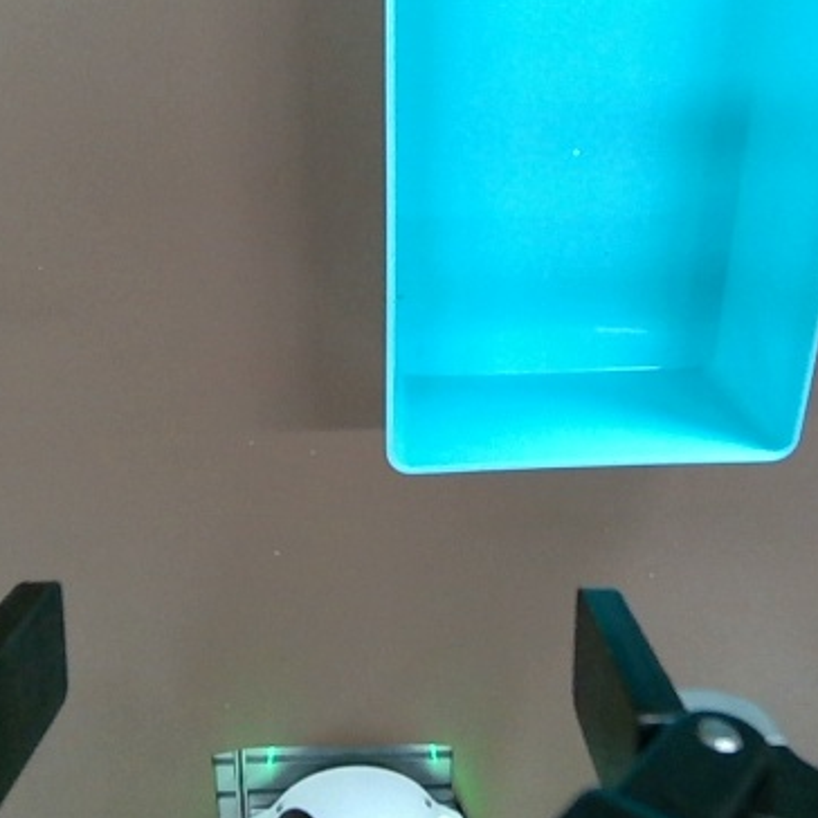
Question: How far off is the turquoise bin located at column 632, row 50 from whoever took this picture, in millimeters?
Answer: From the viewpoint of this photo, the turquoise bin located at column 632, row 50 is 517 mm away.

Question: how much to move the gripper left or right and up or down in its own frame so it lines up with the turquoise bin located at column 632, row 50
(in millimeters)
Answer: Aligning the claw with the turquoise bin located at column 632, row 50 in the gripper's frame takes 162 mm to the right and 161 mm up.

